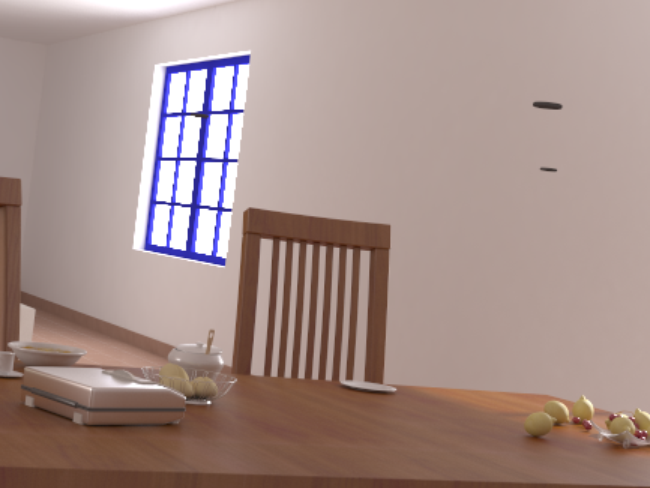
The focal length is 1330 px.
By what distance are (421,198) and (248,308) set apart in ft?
13.1

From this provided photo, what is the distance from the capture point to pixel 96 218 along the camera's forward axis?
10983 millimetres

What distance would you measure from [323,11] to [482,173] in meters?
2.01

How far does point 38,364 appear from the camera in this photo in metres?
2.22

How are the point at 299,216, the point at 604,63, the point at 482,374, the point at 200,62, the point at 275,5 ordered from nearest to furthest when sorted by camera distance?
1. the point at 299,216
2. the point at 604,63
3. the point at 482,374
4. the point at 275,5
5. the point at 200,62

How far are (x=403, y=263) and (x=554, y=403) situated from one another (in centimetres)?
442

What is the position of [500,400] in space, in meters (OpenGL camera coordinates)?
(0.35, -0.31, -2.68)

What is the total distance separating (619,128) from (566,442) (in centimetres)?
349

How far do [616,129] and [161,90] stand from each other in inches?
210

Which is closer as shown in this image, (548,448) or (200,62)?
(548,448)

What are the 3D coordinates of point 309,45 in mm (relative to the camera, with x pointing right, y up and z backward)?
(-91, 1187, -7950)

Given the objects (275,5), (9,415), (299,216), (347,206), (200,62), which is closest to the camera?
(9,415)

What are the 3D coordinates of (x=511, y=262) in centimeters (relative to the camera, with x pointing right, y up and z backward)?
(83, -8, -604)

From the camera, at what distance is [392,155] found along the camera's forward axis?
23.0ft

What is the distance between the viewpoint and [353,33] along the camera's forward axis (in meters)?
7.50

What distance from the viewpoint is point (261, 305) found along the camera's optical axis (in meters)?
8.16

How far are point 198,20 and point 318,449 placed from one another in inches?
314

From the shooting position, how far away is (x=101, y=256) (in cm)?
1079

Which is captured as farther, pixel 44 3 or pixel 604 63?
pixel 44 3

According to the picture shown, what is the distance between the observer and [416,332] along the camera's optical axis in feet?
21.8

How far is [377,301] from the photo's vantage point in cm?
292

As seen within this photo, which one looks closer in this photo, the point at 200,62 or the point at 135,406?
the point at 135,406

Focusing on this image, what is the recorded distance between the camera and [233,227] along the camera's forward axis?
28.3ft
